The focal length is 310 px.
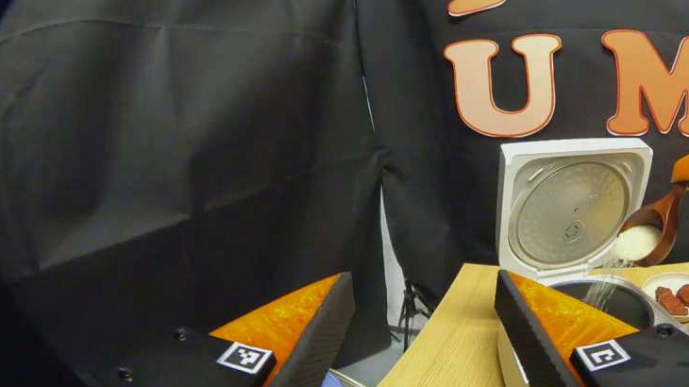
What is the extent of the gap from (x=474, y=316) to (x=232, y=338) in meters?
0.644

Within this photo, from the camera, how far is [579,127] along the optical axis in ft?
1.896

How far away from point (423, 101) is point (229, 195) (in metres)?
0.668

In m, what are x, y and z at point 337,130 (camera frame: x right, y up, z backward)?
(-0.025, 0.209, -0.881)

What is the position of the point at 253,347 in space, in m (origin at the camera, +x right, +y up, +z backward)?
(-0.033, -0.056, -0.083)

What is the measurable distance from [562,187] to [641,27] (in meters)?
0.610

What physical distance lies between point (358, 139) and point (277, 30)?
18.23 inches

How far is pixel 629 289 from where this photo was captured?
299mm

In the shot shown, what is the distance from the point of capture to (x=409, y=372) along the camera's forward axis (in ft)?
1.513

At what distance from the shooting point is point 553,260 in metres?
0.410

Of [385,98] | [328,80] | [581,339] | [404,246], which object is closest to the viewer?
[581,339]

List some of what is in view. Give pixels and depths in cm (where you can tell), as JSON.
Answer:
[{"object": "rice cooker", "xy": [572, 227], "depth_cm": 36.7}, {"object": "wooden spoon", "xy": [646, 231]}]

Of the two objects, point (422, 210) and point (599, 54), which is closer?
point (599, 54)

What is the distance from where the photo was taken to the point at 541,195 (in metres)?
0.354

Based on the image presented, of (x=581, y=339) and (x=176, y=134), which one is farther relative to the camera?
(x=176, y=134)

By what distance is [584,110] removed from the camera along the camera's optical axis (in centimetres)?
55.3

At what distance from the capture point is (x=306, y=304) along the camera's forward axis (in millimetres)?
123

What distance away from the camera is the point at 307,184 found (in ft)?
2.647
